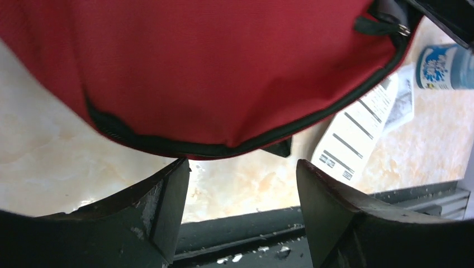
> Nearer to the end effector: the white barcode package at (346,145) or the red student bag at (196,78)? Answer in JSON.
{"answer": "red student bag"}
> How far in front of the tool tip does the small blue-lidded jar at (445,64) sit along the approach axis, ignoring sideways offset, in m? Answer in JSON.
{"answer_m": 0.202}
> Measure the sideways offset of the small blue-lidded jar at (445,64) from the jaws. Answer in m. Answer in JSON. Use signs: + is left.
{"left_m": -0.278}
